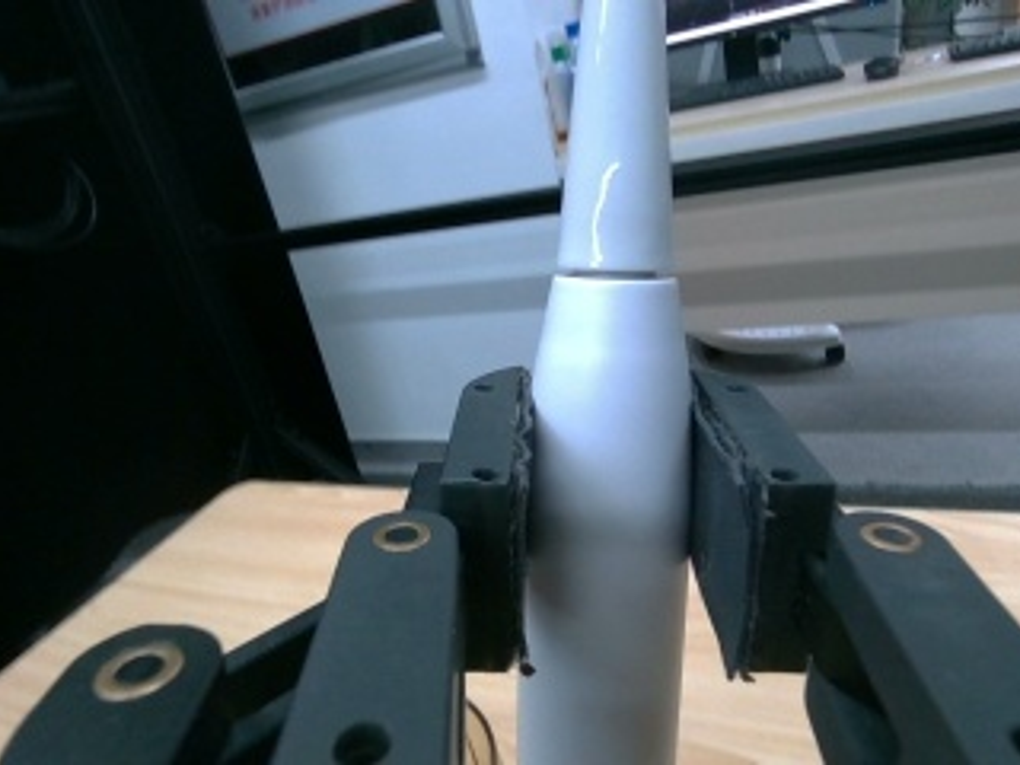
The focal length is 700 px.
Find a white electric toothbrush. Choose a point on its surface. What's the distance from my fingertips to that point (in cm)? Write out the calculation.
Where the fingertips would meet: pixel (598, 422), depth ≈ 11.2 cm
White electric toothbrush: pixel (613, 374), depth ≈ 9.2 cm
Forward = object depth - fingertip depth = 9.2 - 11.2 = -2.0 cm
Right of the fingertips ≈ 0.0 cm
Down from the fingertips ≈ -0.8 cm
Straight-line distance = √(forward² + right² + down²) = √((-2.0)² + 0.0² + (-0.8)²) = 2.2 cm
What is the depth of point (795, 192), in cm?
119.8
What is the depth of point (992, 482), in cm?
124.7
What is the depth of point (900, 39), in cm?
173.7
